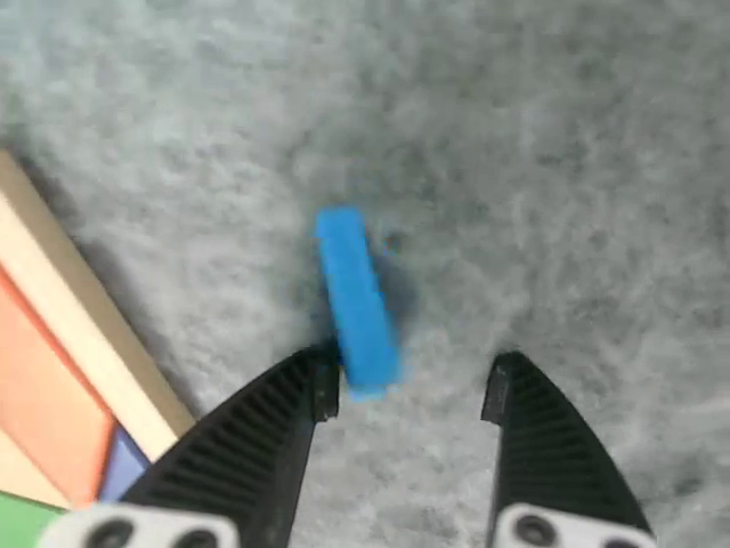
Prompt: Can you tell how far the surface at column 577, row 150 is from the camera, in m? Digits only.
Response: 0.098

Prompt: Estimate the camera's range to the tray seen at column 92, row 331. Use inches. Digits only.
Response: 4.4

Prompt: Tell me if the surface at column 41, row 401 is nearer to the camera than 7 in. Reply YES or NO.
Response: YES.

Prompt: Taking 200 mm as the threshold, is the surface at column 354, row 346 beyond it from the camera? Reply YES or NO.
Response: NO.

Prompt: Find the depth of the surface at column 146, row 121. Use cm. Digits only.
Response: 9.8

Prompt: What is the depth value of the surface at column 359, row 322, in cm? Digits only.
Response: 10.3

